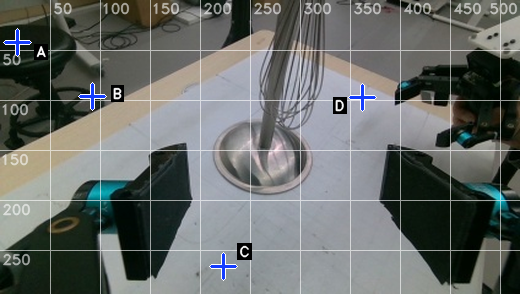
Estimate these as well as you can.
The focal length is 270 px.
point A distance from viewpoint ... 907mm
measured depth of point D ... 535mm
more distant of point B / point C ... point B
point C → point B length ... 1218mm
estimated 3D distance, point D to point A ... 1131mm
